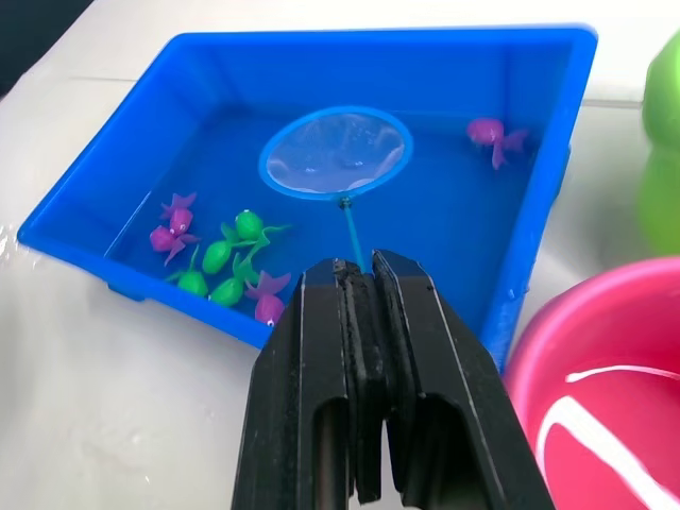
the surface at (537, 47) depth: 21.0 centimeters
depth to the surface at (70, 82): 54.3 centimeters
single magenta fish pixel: (491, 136)
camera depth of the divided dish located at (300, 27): not in view
